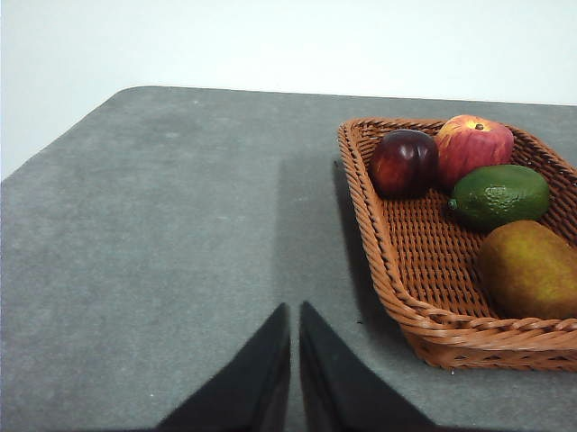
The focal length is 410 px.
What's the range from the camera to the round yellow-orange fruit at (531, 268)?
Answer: Close to 24.8 cm.
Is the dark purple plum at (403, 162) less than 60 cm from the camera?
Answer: yes
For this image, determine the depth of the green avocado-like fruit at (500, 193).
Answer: Depth: 32.5 cm.
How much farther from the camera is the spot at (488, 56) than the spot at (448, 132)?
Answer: 29.8 cm behind.
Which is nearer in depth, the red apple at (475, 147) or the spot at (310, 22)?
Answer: The red apple at (475, 147) is closest.
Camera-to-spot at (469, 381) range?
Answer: About 23.8 cm from the camera.
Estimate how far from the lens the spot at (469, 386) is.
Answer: Looks like 23.5 cm.
